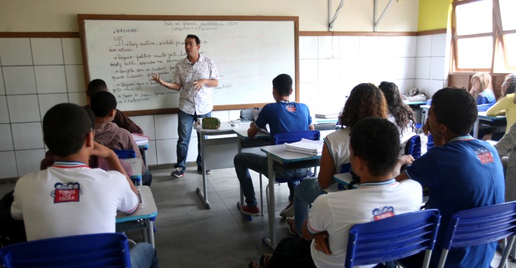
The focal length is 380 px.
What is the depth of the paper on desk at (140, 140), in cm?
320.1
